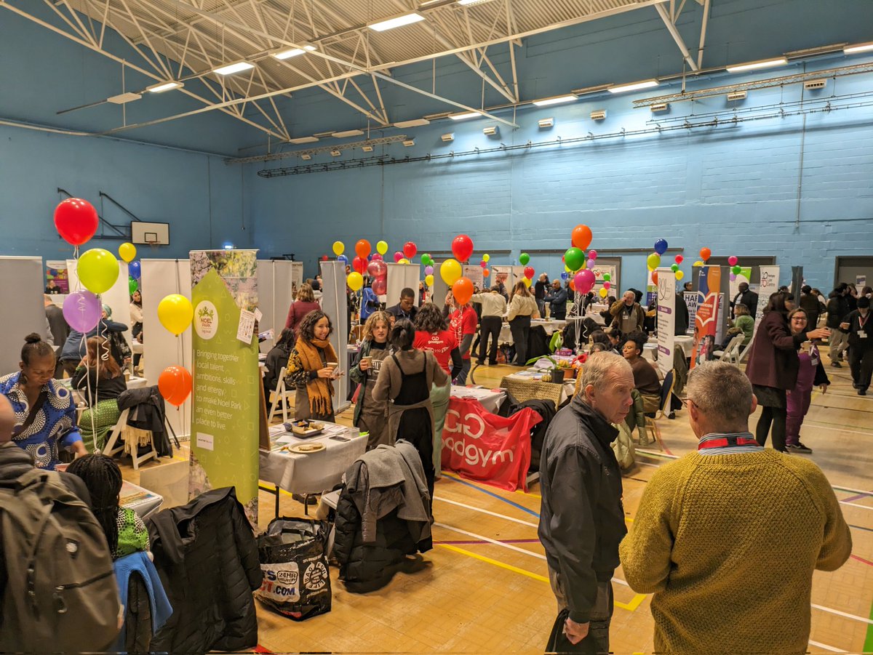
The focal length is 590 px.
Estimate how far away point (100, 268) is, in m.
3.86
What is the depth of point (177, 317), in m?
4.24
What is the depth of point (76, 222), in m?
3.95
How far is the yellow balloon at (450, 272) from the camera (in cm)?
788.3
